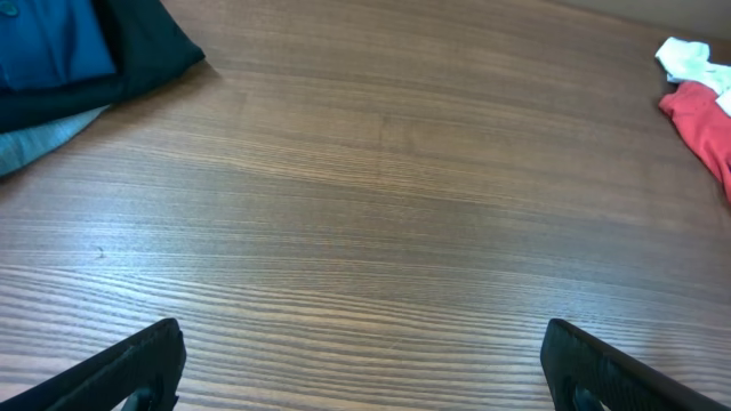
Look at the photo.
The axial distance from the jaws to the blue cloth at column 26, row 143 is 26.4 cm.
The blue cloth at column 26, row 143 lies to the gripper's left.
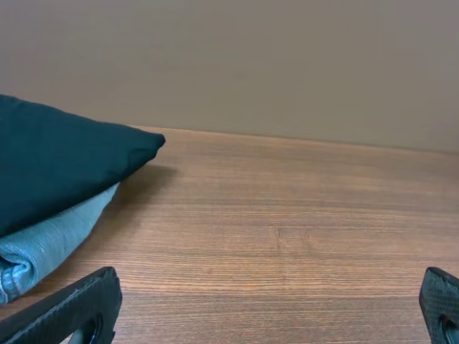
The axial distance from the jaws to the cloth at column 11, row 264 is 11.4 cm.
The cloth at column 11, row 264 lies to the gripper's left.
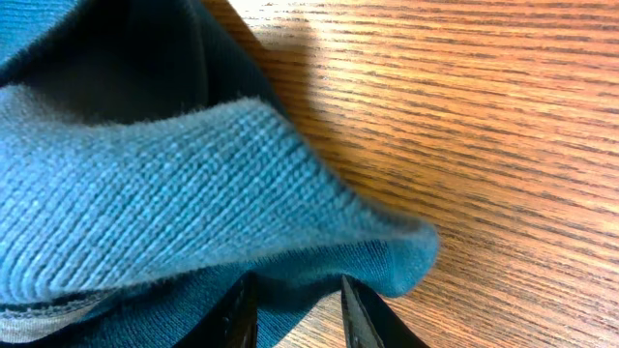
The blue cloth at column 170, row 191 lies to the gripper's left.
